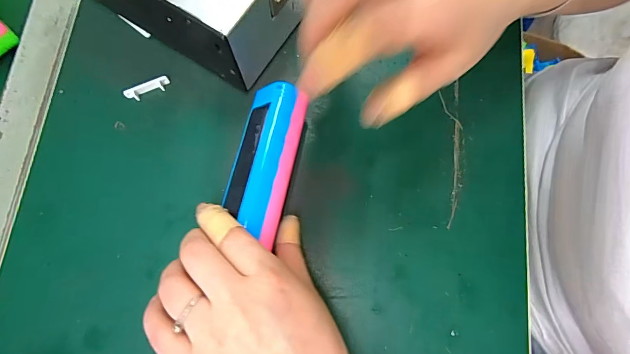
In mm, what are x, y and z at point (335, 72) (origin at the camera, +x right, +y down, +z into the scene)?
(9, -47, 159)

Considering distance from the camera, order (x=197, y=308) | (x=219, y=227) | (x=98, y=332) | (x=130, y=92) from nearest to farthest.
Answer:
(x=197, y=308)
(x=219, y=227)
(x=98, y=332)
(x=130, y=92)

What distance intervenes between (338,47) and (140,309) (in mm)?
230

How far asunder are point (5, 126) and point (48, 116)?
0.034 metres

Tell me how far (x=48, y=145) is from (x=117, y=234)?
0.316 feet

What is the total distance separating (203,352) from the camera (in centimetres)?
18.1

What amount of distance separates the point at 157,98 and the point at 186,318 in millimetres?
189

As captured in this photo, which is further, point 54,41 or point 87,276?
point 54,41

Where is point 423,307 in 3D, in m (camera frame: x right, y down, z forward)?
(0.081, 0.097, 0.261)

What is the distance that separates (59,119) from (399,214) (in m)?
0.288

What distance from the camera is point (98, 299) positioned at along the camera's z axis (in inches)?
10.07

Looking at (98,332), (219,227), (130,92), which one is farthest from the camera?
(130,92)

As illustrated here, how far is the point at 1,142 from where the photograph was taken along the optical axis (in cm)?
28.0

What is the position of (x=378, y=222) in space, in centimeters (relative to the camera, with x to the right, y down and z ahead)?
(5.1, 3.6, 27.7)

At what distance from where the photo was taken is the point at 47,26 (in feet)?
1.004

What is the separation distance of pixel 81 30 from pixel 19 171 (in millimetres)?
130

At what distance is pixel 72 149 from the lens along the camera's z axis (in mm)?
282

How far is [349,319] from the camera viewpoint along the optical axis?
25.9 centimetres

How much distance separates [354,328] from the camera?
0.257 metres

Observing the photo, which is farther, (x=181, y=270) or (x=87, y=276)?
(x=87, y=276)

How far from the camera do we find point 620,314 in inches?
6.80

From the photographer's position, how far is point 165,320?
19.3 centimetres

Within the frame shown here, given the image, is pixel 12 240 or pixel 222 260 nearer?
pixel 222 260
